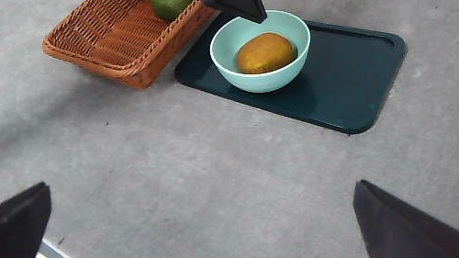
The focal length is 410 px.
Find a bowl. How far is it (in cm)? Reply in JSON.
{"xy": [238, 31], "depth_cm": 53.7}
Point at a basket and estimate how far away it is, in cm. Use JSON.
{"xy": [114, 36], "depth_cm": 66.1}
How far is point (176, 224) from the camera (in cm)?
42.4
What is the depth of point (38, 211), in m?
0.115
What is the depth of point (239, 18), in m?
0.535
